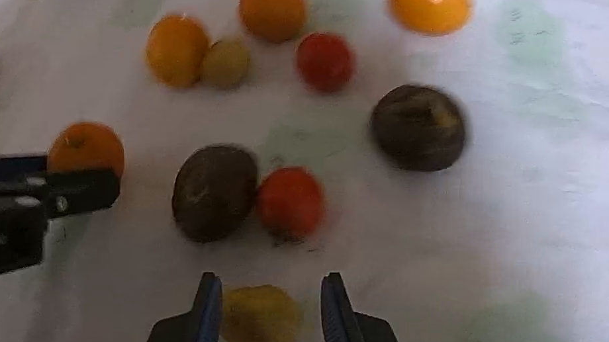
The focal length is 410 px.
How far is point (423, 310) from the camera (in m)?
0.14
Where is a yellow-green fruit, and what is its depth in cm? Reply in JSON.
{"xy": [263, 319], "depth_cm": 13.0}
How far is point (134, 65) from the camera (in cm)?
24.7
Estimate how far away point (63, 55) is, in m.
0.28
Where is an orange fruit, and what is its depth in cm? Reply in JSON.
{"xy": [428, 2], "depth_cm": 17.9}
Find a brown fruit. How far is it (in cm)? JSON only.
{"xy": [214, 190], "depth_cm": 15.4}
